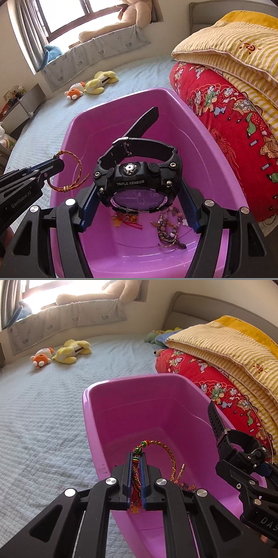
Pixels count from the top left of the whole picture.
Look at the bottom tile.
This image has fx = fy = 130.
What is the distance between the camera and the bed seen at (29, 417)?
38.3 centimetres
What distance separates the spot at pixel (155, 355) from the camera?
83.1 centimetres
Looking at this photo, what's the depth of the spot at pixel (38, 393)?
47.3 centimetres
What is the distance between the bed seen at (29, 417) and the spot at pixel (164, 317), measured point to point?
157.8 centimetres
